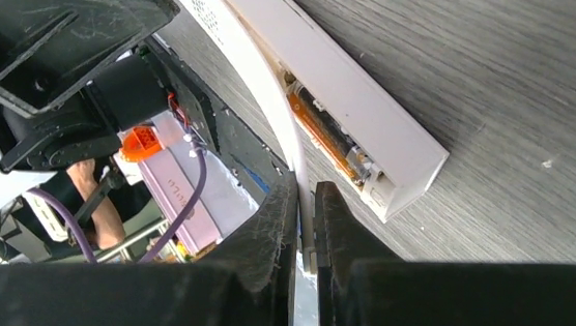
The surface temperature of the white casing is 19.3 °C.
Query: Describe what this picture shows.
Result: A dark two-fingered gripper pinches a thin white strip beside an opened white casing with its internal parts exposed, on a grey wood-grain surface, with cables and other equipment to the left.
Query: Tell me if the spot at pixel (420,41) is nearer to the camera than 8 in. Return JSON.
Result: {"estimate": true}
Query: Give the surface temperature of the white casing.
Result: 19.3 °C
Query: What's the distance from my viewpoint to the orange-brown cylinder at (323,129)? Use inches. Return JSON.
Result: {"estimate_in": 6.0}
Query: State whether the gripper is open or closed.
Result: Closed on a thin white strip
